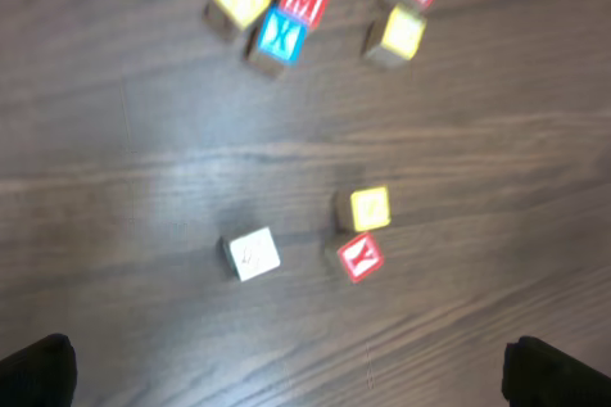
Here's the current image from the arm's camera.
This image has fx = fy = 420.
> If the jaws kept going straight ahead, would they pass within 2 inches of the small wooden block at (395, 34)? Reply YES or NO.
NO
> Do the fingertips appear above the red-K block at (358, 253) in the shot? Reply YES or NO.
NO
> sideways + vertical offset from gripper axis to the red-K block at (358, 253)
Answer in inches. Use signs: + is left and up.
-2.2, -3.8
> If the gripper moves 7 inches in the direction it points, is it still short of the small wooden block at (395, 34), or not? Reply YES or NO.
YES
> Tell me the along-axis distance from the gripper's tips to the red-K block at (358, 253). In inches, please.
7.8
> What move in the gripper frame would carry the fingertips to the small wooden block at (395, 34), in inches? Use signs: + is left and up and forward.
-3.3, 2.1, 10.8
